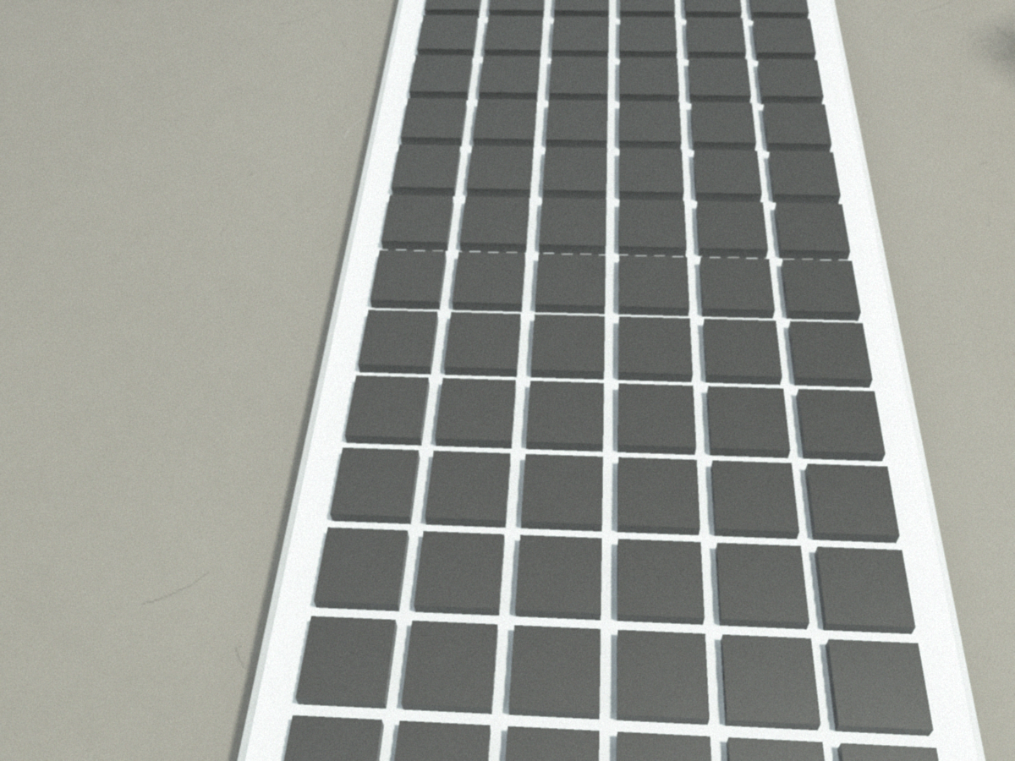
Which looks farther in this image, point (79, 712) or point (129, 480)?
point (129, 480)

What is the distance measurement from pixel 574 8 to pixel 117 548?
0.644 feet

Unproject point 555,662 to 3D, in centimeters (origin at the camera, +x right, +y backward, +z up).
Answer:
(0.9, -19.9, -5.1)

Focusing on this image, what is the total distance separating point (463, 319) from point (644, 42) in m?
0.11

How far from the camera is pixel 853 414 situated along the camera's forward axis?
0.23 m

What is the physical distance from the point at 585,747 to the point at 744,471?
0.214 feet

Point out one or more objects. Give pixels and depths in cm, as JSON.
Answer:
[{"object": "keyboard", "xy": [613, 413], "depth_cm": 23.6}]

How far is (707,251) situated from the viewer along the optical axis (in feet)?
0.86

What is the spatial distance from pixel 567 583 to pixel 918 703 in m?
0.07

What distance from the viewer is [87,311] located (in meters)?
0.28

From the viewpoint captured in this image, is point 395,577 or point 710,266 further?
point 710,266

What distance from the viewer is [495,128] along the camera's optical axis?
0.953 feet

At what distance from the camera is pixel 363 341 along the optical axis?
0.25 m

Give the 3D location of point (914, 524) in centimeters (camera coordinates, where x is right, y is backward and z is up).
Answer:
(8.0, -21.8, -2.8)

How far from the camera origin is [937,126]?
1.019ft

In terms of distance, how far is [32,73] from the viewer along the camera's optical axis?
34.0cm

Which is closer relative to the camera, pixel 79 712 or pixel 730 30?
pixel 79 712

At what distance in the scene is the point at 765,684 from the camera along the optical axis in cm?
19.6
